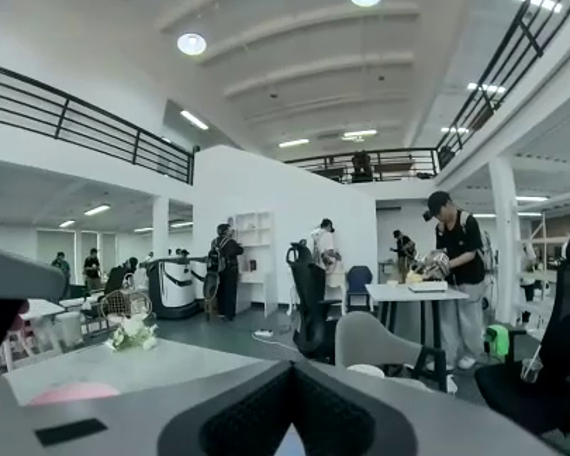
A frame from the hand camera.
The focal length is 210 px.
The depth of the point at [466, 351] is 4.1 ft.
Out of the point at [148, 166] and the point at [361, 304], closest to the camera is the point at [361, 304].
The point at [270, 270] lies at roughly 13.1 ft from the camera.
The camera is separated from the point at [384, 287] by 5.4 ft.
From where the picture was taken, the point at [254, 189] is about 14.0 ft away.
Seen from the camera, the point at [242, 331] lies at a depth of 9.0 ft.
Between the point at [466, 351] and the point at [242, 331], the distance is 8.8 ft.
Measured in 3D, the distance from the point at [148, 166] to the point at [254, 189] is 7.5 ft.
